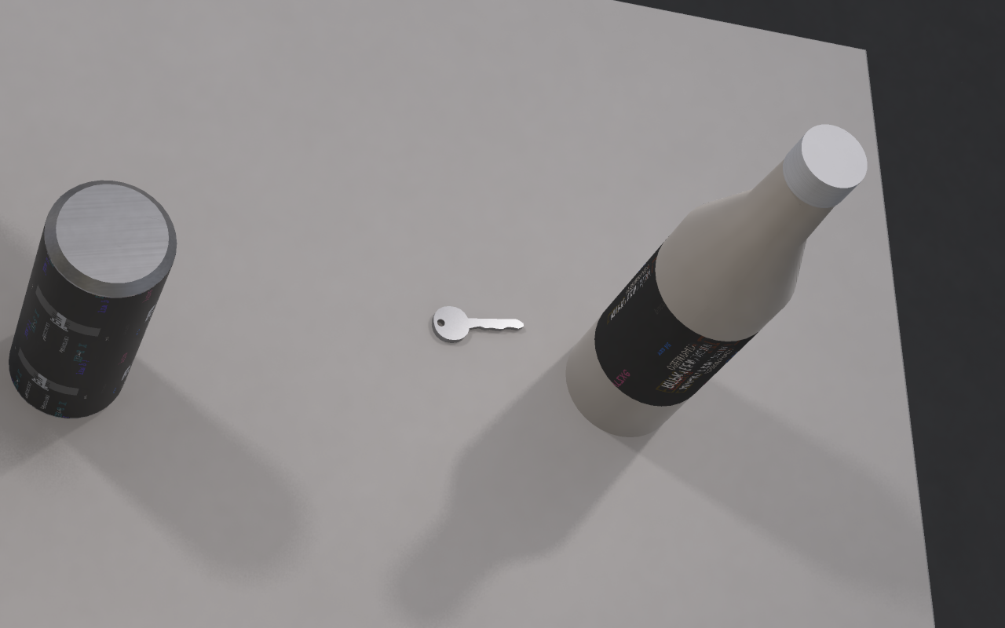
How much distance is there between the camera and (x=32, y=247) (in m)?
0.912

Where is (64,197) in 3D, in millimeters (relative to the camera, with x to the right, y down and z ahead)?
(-176, -47, 780)

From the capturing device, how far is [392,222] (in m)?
0.984

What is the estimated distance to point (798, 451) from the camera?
1005mm

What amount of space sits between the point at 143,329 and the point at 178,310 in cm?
9.9

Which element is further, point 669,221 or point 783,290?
point 669,221

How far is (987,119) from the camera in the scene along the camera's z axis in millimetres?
2141

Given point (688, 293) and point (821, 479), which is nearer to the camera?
point (688, 293)

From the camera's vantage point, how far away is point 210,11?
1.003 metres

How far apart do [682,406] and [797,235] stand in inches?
7.62

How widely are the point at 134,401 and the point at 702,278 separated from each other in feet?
0.876

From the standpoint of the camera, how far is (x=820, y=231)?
1073 millimetres

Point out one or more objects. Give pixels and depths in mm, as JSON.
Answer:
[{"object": "key", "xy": [462, 324], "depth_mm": 967}, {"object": "can", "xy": [90, 297], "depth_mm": 772}]

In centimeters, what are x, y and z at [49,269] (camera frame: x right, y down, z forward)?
(-18.1, -1.8, 77.5)

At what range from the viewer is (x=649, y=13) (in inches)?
43.37

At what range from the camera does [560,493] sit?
948 millimetres

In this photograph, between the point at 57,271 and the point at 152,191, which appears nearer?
the point at 57,271

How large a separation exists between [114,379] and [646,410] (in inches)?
10.18
